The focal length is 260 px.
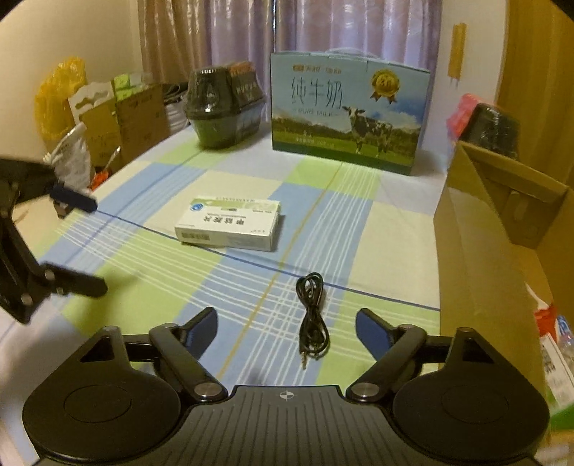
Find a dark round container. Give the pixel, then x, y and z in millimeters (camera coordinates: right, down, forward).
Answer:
(215,108), at (-132, -263, 446)

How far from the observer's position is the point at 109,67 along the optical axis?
1.247 metres

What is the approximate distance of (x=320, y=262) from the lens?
30.2 centimetres

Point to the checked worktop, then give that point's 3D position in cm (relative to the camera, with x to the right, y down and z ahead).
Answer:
(151, 265), at (-16.2, 2.2, 29.6)

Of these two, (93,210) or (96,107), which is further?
(96,107)

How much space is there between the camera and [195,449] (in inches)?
1.48

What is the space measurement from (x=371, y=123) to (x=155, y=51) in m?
1.793

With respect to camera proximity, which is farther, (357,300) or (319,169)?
(319,169)

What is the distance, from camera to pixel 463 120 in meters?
0.350

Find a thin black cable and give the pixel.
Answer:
[312, 315]

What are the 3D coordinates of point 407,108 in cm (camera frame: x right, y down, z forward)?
(20.1, -23.1, 36.7)

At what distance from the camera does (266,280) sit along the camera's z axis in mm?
284

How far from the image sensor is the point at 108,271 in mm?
287

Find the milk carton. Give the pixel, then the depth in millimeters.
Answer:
(346,115), 417 millimeters

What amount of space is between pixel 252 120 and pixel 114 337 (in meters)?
0.567

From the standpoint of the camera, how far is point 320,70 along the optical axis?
377 millimetres

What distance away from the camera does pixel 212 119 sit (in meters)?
0.458

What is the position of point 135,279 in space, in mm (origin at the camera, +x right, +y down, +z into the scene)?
(-177, 37, 280)

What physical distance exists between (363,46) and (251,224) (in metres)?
1.255

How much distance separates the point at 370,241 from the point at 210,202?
0.212 meters

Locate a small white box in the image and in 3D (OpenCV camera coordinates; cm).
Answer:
(230,224), at (-6.5, -2.7, 31.0)

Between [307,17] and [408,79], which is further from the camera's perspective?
[307,17]

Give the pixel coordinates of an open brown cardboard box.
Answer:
(502, 215)
